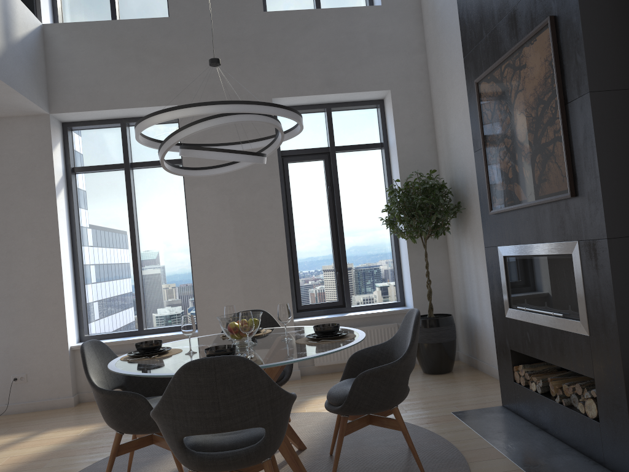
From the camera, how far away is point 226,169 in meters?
3.65

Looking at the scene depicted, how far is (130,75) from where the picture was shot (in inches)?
225

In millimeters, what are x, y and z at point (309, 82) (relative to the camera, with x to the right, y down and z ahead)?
(-56, -1657, 5888)

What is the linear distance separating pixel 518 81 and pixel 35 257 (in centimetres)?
478

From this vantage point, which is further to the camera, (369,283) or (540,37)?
(369,283)

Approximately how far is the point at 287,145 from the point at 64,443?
3.74 m

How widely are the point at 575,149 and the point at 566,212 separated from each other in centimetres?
36

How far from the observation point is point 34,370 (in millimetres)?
5484

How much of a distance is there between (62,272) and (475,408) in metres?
4.15

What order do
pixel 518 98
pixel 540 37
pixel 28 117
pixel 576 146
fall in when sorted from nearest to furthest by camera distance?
pixel 576 146 < pixel 540 37 < pixel 518 98 < pixel 28 117

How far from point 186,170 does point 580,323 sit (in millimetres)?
2506

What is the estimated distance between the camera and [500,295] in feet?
13.0

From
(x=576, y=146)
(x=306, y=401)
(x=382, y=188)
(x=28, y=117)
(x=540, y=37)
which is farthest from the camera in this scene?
(x=382, y=188)

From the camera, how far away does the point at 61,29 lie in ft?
18.6

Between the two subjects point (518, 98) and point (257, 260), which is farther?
point (257, 260)

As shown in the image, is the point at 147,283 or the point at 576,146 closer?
the point at 576,146

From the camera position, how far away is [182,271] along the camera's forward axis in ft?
20.1

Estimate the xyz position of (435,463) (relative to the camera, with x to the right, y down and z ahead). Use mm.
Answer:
(696, 1308, 3139)

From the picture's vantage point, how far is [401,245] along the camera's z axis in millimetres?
6140

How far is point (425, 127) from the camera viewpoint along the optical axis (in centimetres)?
599

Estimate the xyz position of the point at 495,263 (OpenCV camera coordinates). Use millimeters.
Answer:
(1329, 205, 4003)

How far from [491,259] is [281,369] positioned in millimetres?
1903

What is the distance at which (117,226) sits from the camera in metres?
6.08
